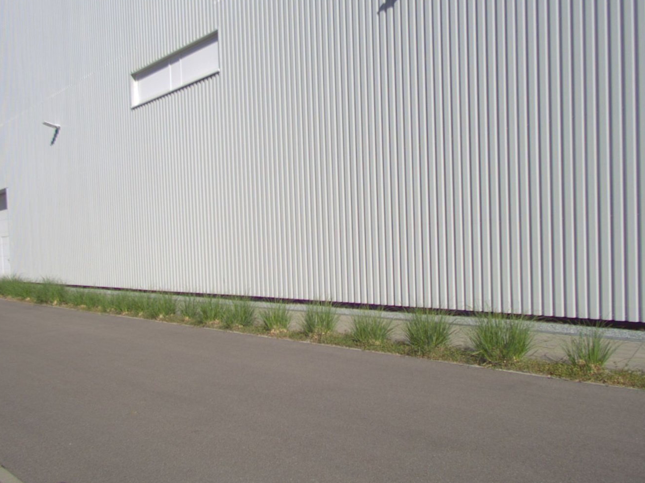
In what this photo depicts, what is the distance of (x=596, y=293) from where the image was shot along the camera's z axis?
7092mm

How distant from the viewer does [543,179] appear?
7.53 meters

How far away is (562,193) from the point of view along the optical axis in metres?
7.37

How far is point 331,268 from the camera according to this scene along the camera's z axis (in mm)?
9964

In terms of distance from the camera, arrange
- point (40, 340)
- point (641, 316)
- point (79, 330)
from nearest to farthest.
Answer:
1. point (641, 316)
2. point (40, 340)
3. point (79, 330)

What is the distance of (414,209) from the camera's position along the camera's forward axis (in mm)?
8829

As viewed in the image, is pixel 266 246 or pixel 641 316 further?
pixel 266 246

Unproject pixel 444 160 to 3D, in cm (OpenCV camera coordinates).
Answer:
(203, -132, 844)

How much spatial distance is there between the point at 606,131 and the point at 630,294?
85.0 inches

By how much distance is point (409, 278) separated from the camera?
29.1 feet

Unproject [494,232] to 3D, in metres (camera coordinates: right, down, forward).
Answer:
(2.70, -0.13, 7.98)

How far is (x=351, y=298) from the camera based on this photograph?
968cm

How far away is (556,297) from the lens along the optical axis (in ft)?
24.2

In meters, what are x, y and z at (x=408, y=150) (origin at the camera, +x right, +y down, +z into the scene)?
(1.50, -1.56, 8.86)

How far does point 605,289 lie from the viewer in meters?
7.03

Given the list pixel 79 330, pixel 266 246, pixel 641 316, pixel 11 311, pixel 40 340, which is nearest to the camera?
pixel 641 316

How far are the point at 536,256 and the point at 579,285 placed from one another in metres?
0.69

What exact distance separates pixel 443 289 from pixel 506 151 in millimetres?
2392

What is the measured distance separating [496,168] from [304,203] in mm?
3980

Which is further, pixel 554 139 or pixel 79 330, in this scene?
pixel 79 330

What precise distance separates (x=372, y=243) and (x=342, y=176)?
148 cm

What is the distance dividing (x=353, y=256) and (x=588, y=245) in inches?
157
